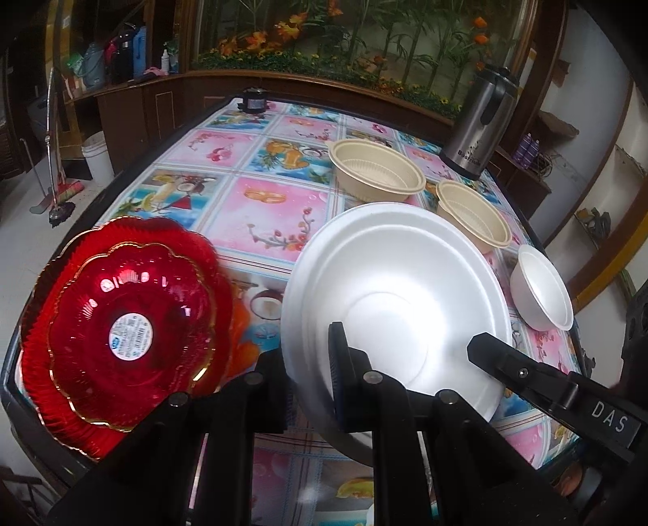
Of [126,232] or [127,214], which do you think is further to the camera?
[127,214]

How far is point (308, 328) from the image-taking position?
0.328 feet

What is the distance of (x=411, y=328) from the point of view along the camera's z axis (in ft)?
0.476

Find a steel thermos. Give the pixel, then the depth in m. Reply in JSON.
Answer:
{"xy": [477, 126], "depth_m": 0.414}

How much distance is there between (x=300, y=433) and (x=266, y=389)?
105 millimetres

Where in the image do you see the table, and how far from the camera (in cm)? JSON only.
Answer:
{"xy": [267, 210], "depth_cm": 28.9}

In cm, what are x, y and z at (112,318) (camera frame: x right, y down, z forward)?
(-17.4, 4.7, 16.4)

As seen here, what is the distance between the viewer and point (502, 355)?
9.4 centimetres

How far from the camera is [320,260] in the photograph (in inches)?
4.36

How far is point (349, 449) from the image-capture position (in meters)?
0.074

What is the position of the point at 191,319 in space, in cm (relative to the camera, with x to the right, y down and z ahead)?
(-9.1, 4.1, 17.1)

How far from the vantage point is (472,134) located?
1.431 feet

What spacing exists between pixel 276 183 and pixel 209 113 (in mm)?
341

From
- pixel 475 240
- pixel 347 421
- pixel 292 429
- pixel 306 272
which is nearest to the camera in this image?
pixel 347 421

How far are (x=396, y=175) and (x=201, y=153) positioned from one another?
0.320 m

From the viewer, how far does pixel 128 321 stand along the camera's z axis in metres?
0.167

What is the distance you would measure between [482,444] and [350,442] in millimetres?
49

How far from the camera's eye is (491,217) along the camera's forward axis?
33.6cm

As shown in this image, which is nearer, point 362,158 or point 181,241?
point 181,241

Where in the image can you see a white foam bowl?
[542, 286]
